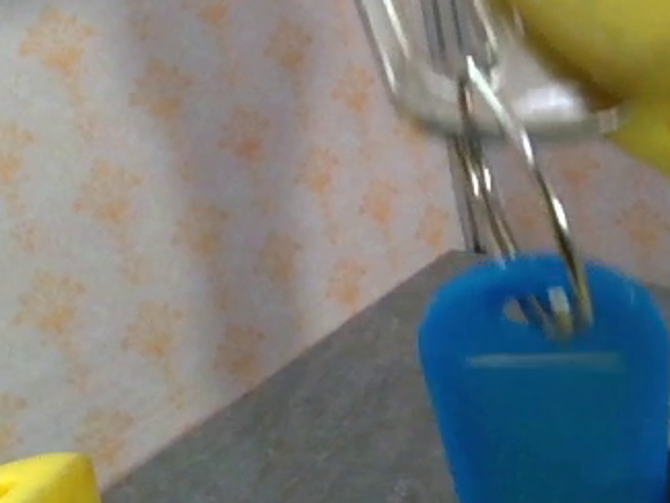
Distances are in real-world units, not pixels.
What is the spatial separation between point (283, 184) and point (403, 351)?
0.635 feet

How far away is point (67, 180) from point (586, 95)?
616 mm

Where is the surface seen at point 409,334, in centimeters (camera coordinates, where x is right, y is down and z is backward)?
(7.2, 8.0, -79.0)

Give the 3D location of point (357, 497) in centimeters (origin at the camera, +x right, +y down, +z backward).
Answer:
(1.7, 17.6, -59.5)

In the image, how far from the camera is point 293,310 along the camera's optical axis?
80.3 centimetres

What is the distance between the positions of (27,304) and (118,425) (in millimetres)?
134

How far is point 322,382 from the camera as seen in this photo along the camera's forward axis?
75.0 cm

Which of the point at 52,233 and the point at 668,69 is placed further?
the point at 52,233

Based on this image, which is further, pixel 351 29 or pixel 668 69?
pixel 351 29

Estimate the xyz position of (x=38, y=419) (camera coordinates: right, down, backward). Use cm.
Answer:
(-22.7, 12.8, -64.0)

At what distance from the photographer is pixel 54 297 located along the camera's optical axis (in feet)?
2.087

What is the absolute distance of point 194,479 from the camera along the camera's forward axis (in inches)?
25.98

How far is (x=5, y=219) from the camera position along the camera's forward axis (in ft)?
1.977

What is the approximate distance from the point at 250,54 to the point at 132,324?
258mm

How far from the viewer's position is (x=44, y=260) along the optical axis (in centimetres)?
62.7

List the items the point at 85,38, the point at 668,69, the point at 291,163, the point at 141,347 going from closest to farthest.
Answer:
1. the point at 668,69
2. the point at 85,38
3. the point at 141,347
4. the point at 291,163

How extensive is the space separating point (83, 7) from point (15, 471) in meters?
0.589

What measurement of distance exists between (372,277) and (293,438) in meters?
0.242

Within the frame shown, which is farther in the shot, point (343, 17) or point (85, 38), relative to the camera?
point (343, 17)

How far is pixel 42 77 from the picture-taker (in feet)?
1.981

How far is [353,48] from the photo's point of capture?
81.0 cm

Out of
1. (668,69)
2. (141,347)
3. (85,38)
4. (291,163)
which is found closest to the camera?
(668,69)

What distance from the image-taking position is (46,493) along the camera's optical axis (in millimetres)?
86
